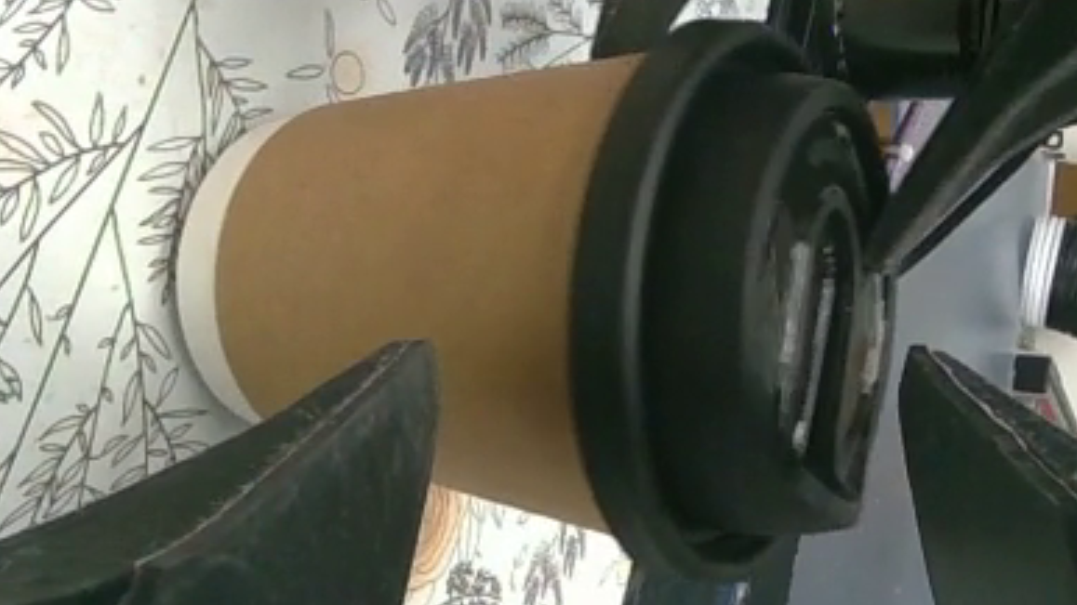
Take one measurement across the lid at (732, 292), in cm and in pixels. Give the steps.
Physical span ≈ 8.2 cm
Edges: (732, 23), (732, 575)
Span in the image = 575 - 23 = 552 px
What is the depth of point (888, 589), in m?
0.569
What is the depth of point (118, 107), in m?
0.184
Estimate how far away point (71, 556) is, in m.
0.076
